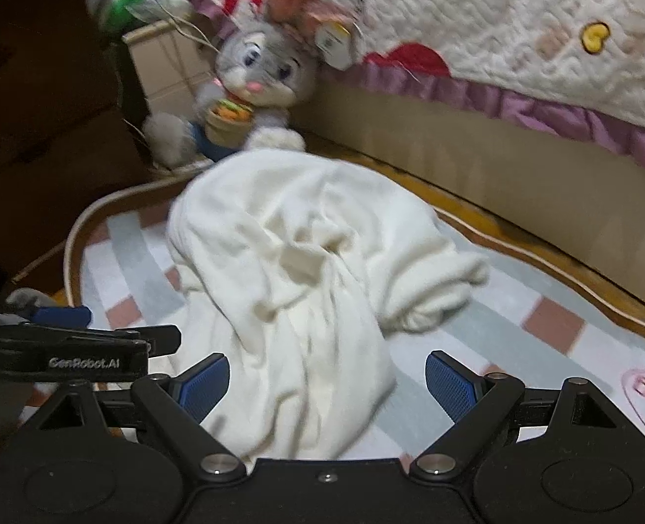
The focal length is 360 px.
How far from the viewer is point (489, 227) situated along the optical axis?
1.708 feet

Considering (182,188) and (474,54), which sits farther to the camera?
(182,188)

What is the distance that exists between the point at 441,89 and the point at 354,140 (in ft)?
0.947

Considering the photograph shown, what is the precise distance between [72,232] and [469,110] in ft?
2.208

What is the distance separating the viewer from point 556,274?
419mm

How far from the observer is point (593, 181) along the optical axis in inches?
14.23

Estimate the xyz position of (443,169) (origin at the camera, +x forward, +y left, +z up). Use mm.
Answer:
(590, -207, 160)

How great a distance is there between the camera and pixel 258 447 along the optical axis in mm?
307

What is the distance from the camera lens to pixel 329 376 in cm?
34.9

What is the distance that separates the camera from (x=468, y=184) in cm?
55.6

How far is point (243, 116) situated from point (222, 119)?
0.129ft

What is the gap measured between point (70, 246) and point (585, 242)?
812mm

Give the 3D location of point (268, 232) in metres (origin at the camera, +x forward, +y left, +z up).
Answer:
(0.414, 0.062, 0.034)

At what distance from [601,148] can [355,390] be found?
0.399m

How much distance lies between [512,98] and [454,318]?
28.5 cm

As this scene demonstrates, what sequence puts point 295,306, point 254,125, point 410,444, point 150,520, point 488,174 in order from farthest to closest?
point 254,125 > point 488,174 > point 295,306 > point 410,444 > point 150,520

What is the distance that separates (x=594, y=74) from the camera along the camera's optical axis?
0.273 m

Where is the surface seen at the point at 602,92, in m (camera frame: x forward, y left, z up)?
(0.277, -0.303, 0.188)

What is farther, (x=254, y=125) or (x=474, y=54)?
(x=254, y=125)

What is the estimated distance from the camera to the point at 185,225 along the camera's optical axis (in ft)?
1.410

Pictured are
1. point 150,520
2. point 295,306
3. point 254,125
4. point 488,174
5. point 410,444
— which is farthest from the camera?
point 254,125

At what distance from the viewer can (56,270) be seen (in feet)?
1.876
